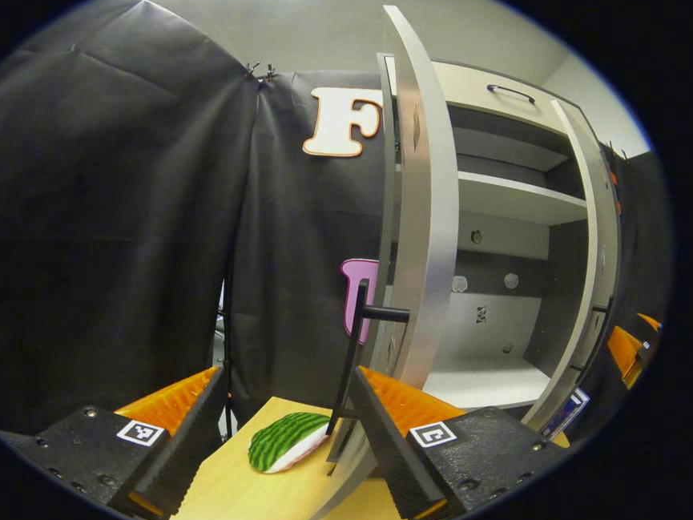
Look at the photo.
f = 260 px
Would you say the surface at (197, 245) lies more than 1 m from where the camera is? Answer yes or no.
No
In this photo, does the surface at (128, 281) lie less than 0.2 m from the point the shot was taken from? Answer yes or no.
No
Give the 3D distance separating the surface at (278, 257) and the surface at (501, 183). (in m)
0.619
For this image, is the camera closer to the surface at (476, 393) or not, when compared with the surface at (208, 311)? Answer yes or no.
Yes
Compute the depth of the surface at (278, 257) in camera coordinates. (in m)
0.738
